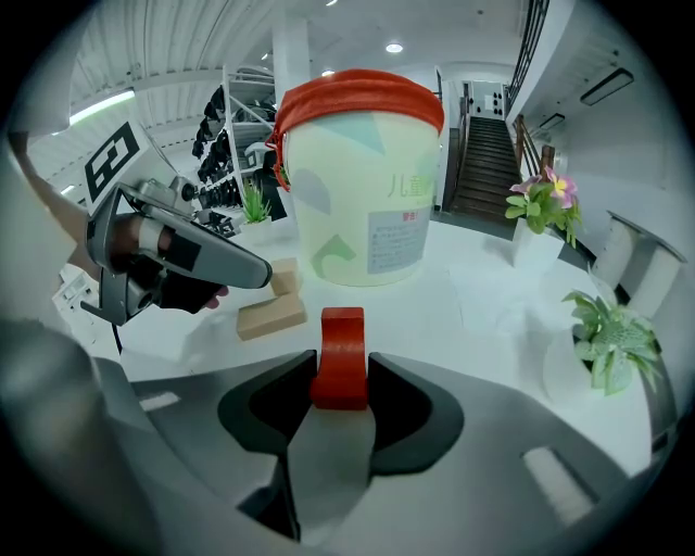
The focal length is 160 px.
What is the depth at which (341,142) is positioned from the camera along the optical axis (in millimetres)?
105

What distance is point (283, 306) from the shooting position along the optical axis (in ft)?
0.46

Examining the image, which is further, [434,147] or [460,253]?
[460,253]

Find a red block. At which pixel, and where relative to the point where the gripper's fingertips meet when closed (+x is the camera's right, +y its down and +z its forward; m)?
(341, 353), offset (0.005, 0.001, -0.003)

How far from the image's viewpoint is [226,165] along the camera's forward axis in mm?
1157

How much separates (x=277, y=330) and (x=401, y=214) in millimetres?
150

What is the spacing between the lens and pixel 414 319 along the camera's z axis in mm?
138

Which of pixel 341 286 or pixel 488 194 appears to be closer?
pixel 341 286

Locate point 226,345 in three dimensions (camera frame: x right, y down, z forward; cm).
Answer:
(-10.7, 6.5, 12.2)

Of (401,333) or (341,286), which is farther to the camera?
(341,286)

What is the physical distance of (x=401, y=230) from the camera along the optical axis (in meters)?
0.15

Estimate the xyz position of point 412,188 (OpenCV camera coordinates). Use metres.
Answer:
(0.057, -0.073, 0.126)

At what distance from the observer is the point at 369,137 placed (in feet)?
0.33

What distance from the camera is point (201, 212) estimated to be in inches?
94.60

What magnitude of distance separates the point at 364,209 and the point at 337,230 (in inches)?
1.28

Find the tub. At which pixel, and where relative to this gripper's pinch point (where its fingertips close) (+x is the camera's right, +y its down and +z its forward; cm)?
(353, 217), offset (1.4, -10.1, 3.1)

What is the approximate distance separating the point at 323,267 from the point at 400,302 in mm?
91

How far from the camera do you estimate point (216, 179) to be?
152.9cm
